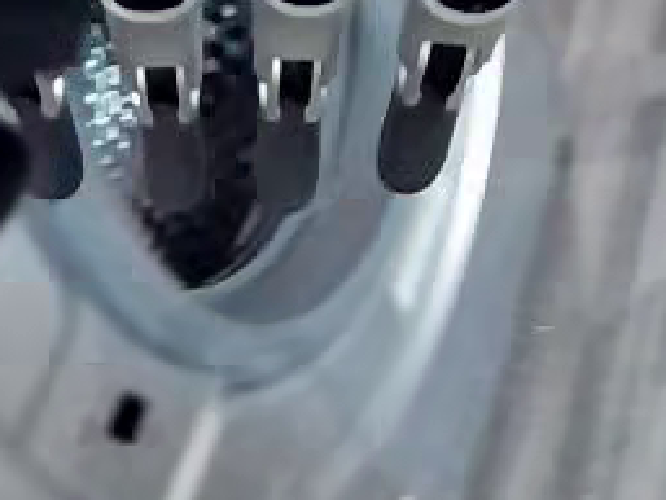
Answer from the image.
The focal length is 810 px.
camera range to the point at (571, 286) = 26.3 inches
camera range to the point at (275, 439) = 15.6 inches
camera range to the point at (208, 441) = 13.9 inches
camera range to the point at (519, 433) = 24.8 inches
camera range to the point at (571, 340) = 25.5 inches
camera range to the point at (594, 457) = 23.7 inches
